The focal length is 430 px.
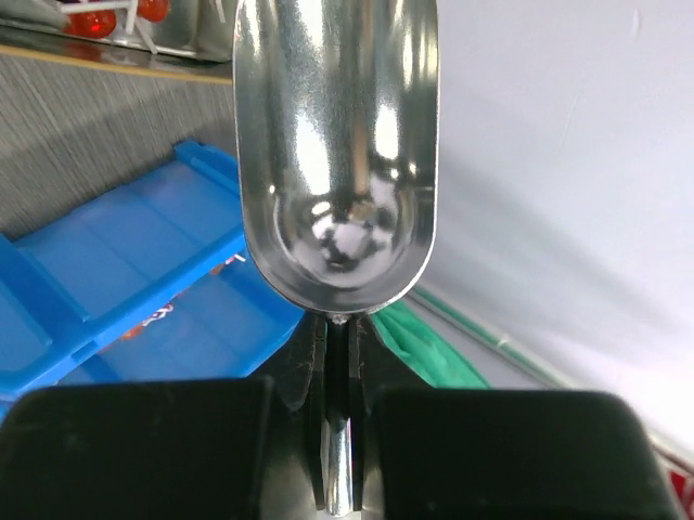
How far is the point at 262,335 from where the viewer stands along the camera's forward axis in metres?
0.373

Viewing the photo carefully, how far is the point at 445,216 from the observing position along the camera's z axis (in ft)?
2.217

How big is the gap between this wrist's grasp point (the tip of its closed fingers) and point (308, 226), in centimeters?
3.5

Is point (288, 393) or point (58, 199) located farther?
point (58, 199)

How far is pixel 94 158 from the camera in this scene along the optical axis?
0.274 metres

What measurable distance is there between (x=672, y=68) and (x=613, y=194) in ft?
0.465

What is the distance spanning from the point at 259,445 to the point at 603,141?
519 millimetres

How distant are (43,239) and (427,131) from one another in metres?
0.251

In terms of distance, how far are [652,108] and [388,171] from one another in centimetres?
41.2

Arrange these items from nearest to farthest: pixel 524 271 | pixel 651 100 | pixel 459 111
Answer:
pixel 651 100 → pixel 459 111 → pixel 524 271

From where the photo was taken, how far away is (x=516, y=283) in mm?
662

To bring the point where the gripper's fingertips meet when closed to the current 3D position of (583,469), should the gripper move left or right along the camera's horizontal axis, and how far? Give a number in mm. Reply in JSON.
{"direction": "right", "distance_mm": 20}

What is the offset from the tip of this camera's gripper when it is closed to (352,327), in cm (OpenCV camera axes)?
(0.4, 0.0, -3.8)

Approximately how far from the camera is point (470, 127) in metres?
0.549

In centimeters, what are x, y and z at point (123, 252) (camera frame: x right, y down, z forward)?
(-13.5, -0.4, 25.2)

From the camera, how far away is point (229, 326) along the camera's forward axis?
0.377m

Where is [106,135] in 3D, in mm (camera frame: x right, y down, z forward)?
(-157, -80, 273)

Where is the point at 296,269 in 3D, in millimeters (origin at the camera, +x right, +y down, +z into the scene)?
(-16, 3, 130)

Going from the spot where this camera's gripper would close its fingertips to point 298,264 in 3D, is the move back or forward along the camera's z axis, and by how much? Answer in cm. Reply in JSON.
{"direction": "back", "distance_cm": 1.9}

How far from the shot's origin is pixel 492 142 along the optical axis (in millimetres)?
540

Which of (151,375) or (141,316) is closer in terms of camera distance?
(141,316)

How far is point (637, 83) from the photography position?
0.402 meters

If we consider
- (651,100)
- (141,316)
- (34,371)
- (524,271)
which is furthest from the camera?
(524,271)

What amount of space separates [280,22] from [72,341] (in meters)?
0.178

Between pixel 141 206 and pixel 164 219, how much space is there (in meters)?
0.023

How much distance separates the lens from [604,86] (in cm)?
42.1

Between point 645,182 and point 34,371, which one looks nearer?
point 34,371
